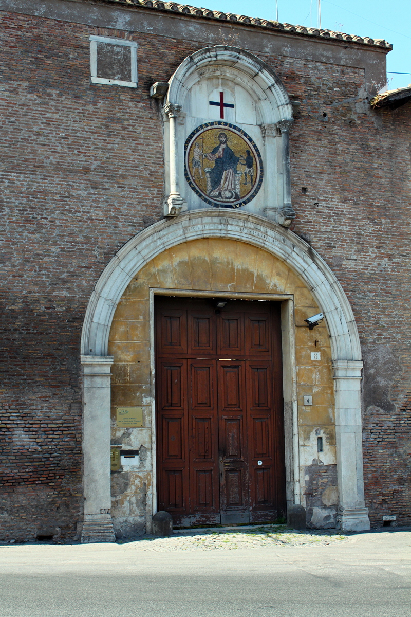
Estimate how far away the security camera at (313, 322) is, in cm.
1104.7
